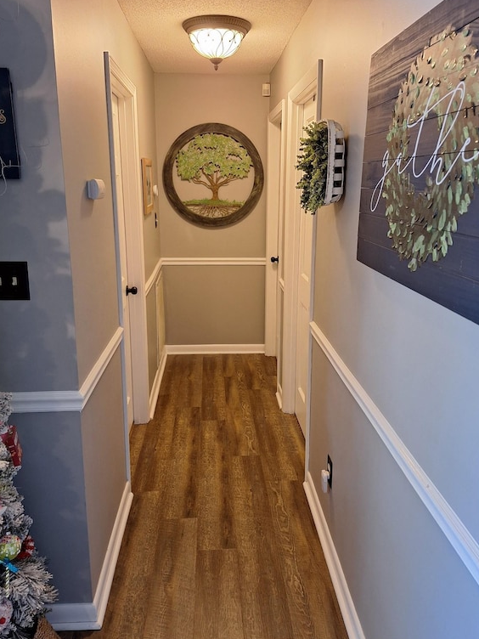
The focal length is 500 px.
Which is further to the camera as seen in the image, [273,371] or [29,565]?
[273,371]

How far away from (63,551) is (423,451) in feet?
4.21

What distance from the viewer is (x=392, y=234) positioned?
50.2 inches

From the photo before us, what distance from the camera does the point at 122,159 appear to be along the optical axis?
282 centimetres

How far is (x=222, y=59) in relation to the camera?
2829 mm

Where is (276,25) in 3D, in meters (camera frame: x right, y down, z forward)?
(0.20, -1.61, 2.67)

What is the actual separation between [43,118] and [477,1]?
3.66 feet

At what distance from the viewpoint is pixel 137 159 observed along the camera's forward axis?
2.89 m

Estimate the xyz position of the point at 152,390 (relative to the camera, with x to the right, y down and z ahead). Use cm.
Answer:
(-63, 51, 357)

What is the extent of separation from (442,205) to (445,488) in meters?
0.58

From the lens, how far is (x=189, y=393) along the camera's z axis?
3.77 m

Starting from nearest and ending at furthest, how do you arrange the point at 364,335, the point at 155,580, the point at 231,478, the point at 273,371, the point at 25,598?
1. the point at 25,598
2. the point at 364,335
3. the point at 155,580
4. the point at 231,478
5. the point at 273,371

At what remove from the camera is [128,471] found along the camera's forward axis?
2492 mm

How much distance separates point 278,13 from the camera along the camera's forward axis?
248 cm

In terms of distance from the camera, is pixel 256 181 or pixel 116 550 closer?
pixel 116 550

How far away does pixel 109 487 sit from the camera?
2066 mm

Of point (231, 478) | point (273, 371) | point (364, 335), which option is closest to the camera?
point (364, 335)

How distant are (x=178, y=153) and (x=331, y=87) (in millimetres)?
2306

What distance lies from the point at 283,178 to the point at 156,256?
125 centimetres

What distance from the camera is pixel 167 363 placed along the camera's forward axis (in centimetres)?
436

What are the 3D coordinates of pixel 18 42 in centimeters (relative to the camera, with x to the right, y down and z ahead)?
(-62, -77, 135)

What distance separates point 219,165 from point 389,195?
3046mm

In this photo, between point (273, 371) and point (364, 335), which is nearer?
point (364, 335)
